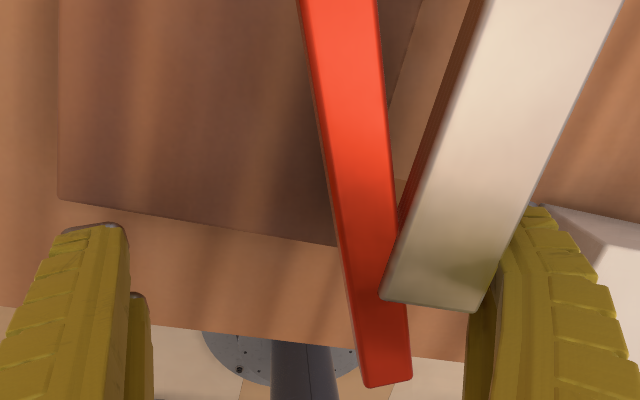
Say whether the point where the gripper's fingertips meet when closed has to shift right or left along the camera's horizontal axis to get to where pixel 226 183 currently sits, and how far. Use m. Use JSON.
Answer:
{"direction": "left", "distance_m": 0.029}

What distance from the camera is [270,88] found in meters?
0.134

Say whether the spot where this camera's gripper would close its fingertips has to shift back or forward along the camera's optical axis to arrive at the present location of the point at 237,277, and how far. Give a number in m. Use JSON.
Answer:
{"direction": "forward", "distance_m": 0.074}

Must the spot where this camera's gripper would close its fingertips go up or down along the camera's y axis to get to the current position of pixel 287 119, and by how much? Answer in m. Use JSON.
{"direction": "up", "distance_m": 0.051}

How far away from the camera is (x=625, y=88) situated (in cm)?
20.0

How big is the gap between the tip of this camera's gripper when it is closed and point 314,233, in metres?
0.016

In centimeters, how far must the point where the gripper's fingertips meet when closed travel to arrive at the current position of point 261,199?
2.9

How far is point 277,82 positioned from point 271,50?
0.010 meters

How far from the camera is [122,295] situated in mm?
108

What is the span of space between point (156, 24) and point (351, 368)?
1.225 m

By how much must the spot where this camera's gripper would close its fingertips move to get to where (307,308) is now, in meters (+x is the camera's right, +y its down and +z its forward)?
(-0.002, 0.041, 0.087)

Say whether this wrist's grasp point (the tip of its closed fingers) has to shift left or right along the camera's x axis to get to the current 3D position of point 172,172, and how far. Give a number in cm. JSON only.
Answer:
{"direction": "left", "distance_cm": 4.8}

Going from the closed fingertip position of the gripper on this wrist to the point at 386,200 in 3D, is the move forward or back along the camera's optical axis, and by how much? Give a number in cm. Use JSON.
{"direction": "back", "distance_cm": 4.8}

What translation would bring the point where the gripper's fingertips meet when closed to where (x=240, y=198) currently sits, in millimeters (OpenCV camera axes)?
(-25, -24, 3)

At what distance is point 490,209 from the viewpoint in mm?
98

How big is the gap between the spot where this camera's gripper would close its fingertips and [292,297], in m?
0.090

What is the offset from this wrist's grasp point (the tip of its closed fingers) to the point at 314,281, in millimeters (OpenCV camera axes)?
(2, 24, 80)

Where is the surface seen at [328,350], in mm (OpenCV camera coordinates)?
(20, 357, 933)

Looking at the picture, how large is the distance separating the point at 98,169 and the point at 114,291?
0.186ft

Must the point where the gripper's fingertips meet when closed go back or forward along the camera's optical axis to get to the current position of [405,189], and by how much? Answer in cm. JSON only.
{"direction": "back", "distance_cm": 4.4}
